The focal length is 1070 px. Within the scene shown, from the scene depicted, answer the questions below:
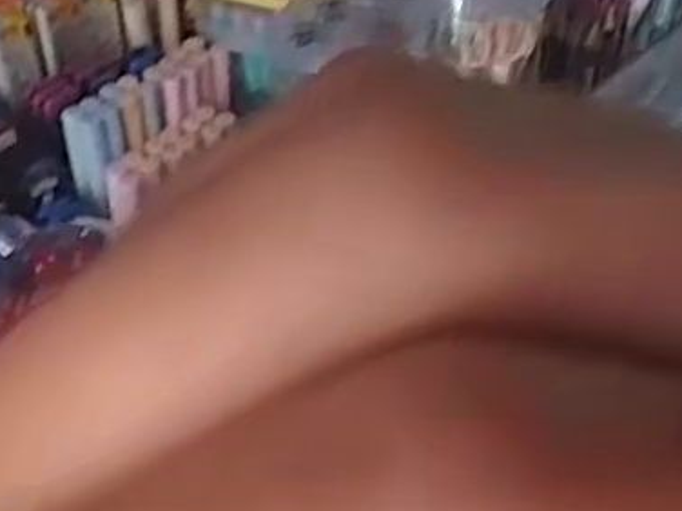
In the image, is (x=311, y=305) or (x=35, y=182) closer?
(x=311, y=305)

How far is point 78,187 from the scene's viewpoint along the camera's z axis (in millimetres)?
483

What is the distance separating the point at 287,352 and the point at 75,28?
44.5 cm

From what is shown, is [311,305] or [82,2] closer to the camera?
[311,305]

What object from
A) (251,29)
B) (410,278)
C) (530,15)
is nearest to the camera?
(410,278)

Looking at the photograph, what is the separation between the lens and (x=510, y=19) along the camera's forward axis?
1.499 feet

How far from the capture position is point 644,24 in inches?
23.46

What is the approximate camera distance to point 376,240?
8.2 cm

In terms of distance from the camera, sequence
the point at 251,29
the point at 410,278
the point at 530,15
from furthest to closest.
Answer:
the point at 251,29 → the point at 530,15 → the point at 410,278

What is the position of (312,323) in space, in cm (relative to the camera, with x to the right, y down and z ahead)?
(-0.2, 0.5, 8.3)

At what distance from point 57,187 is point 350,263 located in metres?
0.420

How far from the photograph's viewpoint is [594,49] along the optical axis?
21.81 inches

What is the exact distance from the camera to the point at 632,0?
55.7 centimetres

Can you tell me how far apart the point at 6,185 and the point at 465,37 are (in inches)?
8.29

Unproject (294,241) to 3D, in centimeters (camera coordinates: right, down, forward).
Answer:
(-0.4, -0.1, 8.4)

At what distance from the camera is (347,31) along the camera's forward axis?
0.452 m

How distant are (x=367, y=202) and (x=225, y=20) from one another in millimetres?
444

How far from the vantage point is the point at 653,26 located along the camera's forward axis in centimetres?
60.7

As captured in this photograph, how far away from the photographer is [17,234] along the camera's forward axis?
38.1cm

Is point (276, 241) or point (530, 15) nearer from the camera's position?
point (276, 241)

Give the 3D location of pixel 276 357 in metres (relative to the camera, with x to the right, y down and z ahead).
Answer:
(-0.005, 0.008, 0.084)
